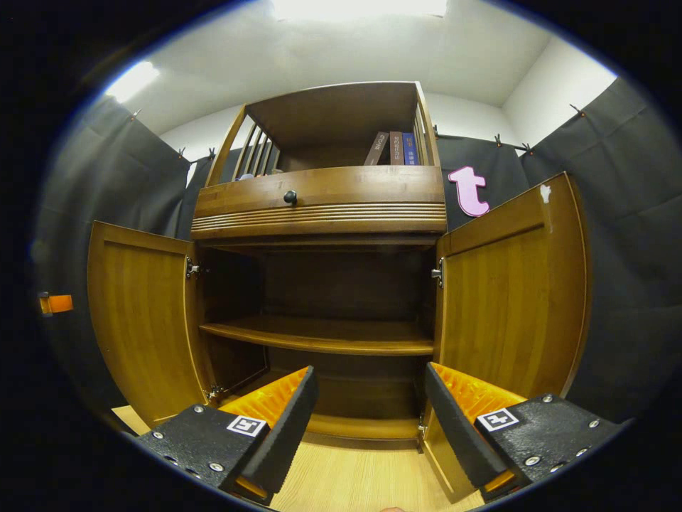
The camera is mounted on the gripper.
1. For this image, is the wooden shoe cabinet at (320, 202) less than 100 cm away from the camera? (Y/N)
Y
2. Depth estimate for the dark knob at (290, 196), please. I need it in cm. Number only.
40.9
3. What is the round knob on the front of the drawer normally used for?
It is gripped to pull the drawer open or push it shut.
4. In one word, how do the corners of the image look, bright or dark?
Dark
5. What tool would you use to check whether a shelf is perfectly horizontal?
A spirit level
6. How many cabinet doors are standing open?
Two cabinet doors are standing open.
